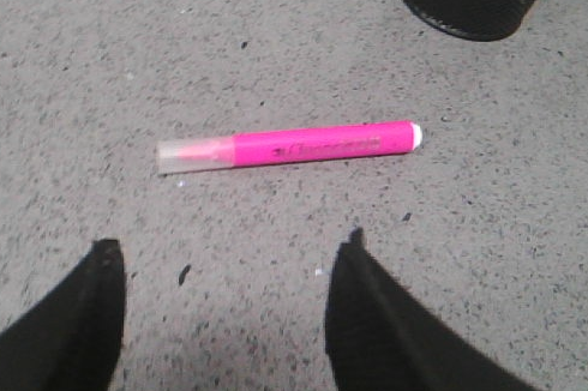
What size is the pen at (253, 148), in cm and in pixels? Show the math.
Actual size ≈ 13.1 cm
Edge pixels: (157, 157), (421, 135)
Size in pixels = sqrt((421 - 157)^2 + (157 - 135)^2) = 265 px
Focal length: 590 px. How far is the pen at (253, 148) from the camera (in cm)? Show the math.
Distance = focal length * actual size / size in pixels = 590 * 13.1 / 265 = 29.2 cm
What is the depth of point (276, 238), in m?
0.262
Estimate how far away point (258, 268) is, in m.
0.252
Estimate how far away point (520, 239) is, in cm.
28.1
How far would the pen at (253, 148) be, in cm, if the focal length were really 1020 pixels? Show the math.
Distance = focal length * actual size / size in pixels = 1020 * 13.1 / 265 = 50.4 cm
